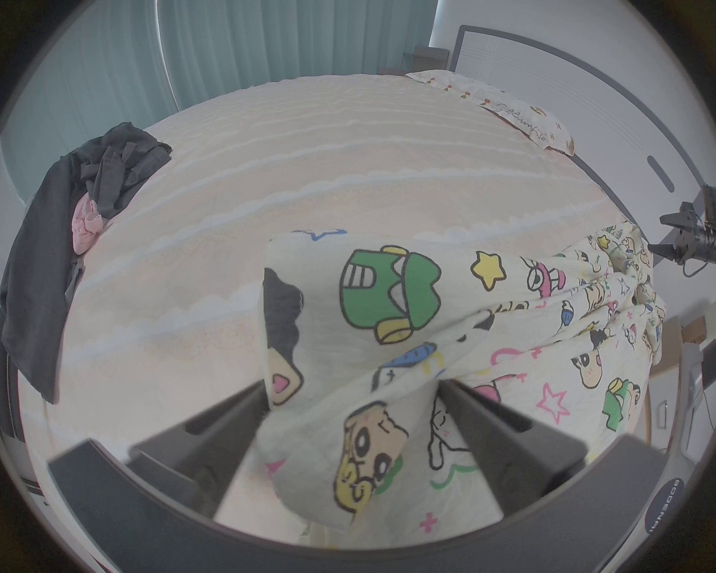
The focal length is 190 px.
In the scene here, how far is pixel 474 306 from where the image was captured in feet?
0.295

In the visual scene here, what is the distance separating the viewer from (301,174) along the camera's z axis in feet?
0.509

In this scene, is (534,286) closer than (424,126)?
Yes

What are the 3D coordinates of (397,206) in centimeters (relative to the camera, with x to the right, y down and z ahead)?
(3.1, -6.1, 13.8)

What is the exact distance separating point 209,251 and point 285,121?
26.2 centimetres

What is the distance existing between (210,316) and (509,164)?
0.397 meters

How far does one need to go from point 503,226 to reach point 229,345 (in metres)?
0.220

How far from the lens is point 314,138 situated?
0.195 metres

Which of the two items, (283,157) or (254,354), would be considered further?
(283,157)

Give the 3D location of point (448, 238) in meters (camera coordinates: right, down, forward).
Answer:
(0.065, -0.034, 0.127)

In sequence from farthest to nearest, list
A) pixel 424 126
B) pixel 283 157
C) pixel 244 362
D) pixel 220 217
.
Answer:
pixel 424 126 → pixel 283 157 → pixel 220 217 → pixel 244 362

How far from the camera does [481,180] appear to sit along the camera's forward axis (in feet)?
0.568

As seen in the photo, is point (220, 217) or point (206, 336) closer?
point (206, 336)

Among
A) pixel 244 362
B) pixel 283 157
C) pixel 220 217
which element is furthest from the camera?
pixel 283 157

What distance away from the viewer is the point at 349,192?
143mm

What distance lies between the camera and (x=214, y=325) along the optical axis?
0.090 meters

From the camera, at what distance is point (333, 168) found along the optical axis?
160 mm

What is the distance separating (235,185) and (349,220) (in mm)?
120

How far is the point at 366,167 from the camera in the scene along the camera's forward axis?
0.535 ft

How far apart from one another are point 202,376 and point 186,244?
3.95 inches

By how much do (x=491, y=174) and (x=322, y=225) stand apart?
22.1 centimetres

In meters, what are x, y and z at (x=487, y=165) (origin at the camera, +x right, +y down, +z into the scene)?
(0.173, -0.160, 0.198)

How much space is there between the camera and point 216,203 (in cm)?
13.7
